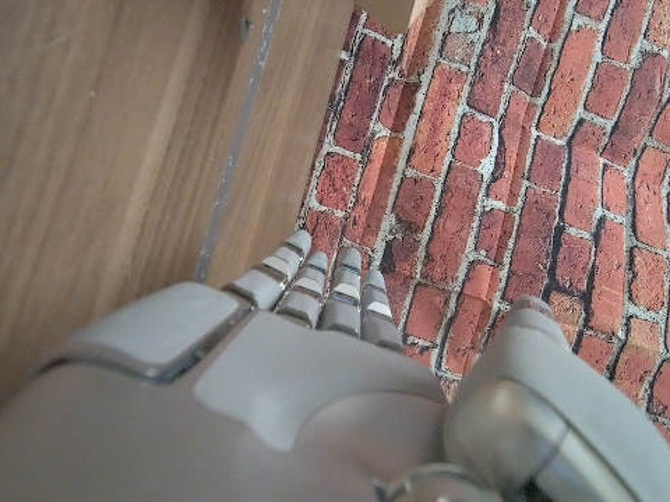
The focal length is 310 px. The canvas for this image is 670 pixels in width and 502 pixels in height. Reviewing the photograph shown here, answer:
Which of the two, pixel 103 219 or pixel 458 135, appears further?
pixel 458 135

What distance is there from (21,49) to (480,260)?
508mm

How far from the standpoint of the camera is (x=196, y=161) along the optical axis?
20.1cm

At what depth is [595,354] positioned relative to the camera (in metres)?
0.449

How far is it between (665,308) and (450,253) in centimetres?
36.0

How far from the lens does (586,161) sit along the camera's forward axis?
50.3 centimetres

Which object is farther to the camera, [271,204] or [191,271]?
[271,204]

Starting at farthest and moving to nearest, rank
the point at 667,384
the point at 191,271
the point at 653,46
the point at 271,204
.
1. the point at 653,46
2. the point at 667,384
3. the point at 271,204
4. the point at 191,271

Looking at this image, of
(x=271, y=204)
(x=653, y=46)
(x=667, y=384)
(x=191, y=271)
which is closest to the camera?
(x=191, y=271)

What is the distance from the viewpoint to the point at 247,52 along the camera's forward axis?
0.229 metres

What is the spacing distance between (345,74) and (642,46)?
1.707 ft

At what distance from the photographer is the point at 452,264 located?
19.19 inches

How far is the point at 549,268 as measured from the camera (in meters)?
0.468

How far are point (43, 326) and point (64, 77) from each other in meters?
0.085

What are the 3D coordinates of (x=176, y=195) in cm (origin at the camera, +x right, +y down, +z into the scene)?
(-9.0, -2.9, 19.0)

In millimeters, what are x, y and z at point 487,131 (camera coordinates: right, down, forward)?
(261, -187, 508)

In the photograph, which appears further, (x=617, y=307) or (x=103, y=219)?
(x=617, y=307)

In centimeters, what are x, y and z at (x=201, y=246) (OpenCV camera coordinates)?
(-9.3, -0.3, 23.2)

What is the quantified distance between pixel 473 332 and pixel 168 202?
46.5 centimetres

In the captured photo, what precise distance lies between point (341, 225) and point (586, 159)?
1.450 feet

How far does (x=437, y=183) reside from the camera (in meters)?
0.500

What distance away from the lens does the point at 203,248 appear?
0.769 ft

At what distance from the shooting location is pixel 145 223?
0.563 ft
